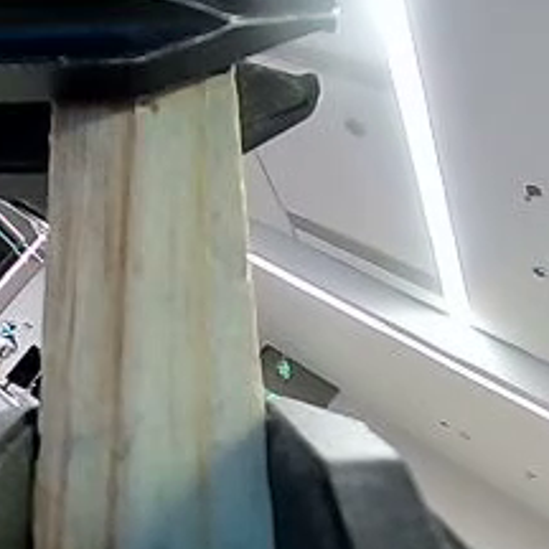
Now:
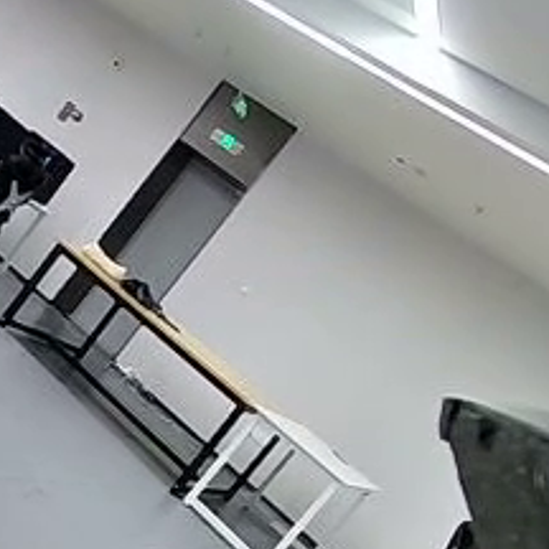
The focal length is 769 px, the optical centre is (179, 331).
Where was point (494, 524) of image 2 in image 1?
on the gripper
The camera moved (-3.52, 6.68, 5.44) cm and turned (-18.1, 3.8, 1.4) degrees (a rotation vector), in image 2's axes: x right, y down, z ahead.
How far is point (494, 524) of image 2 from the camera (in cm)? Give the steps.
Match in image 1: it moves with the camera, so can't triangulate
Depth by eye ≈ 8.6 cm
